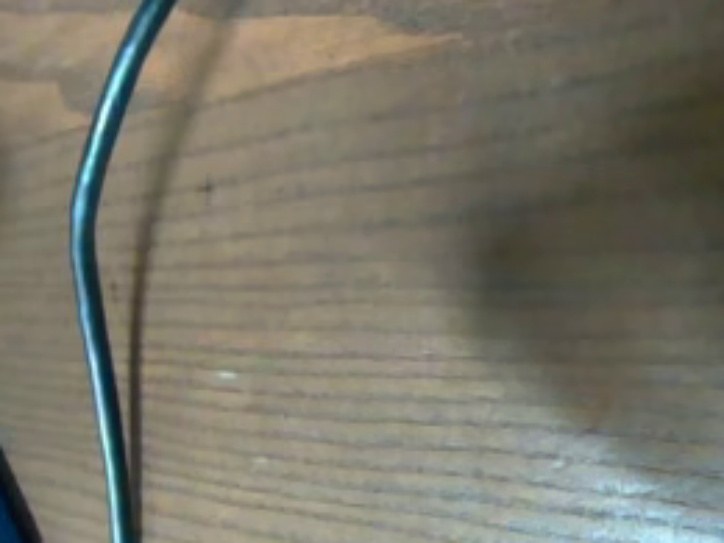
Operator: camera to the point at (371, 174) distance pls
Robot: 14.9 centimetres
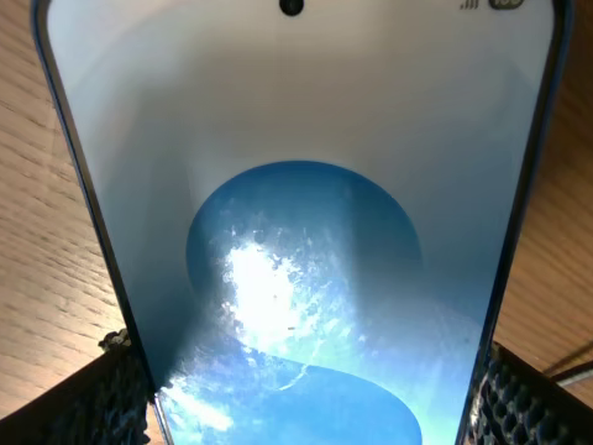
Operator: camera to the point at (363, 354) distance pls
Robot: 8.5 centimetres
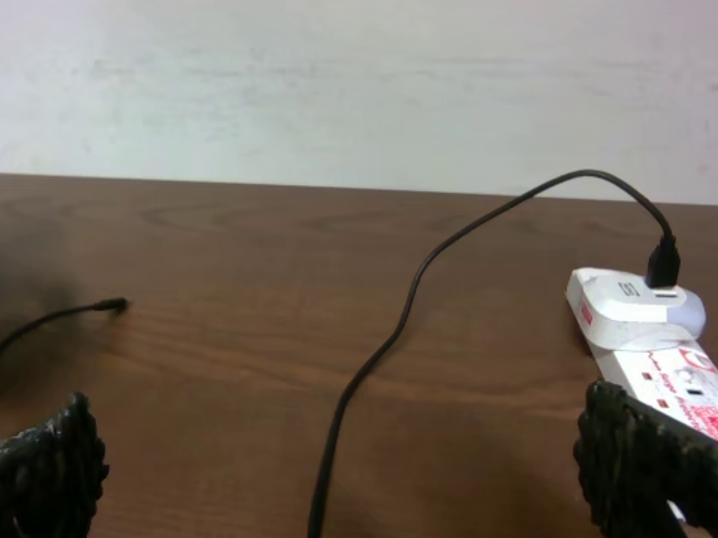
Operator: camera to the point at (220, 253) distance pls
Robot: 48.1 centimetres
